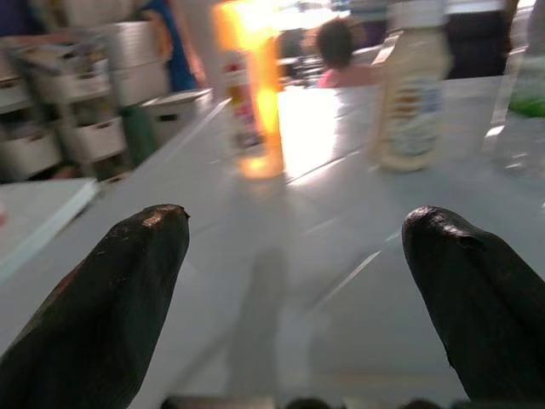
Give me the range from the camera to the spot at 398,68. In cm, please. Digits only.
28.2

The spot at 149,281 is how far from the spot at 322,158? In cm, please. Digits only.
33.2

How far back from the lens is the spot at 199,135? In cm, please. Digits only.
53.4

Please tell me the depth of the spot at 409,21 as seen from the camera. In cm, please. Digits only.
26.8

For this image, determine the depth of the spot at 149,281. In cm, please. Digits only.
7.4

